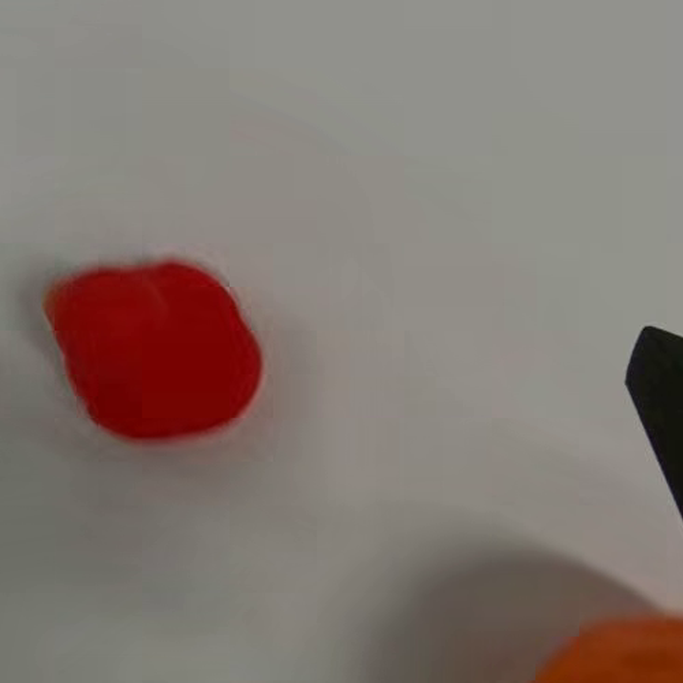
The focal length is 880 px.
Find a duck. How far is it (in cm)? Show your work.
Pixel: (155, 349)
Edge pixels: (67, 378), (245, 318)
Size in the image = √((245 − 67)² + (378 − 318)²) = 188 px
True size ≈ 4.7 cm
Depth = focal length × true size / size in the image = 880 × 4.7 / 188 = 22.0 cm
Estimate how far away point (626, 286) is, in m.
0.227
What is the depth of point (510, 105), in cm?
23.8
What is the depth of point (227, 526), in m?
0.229
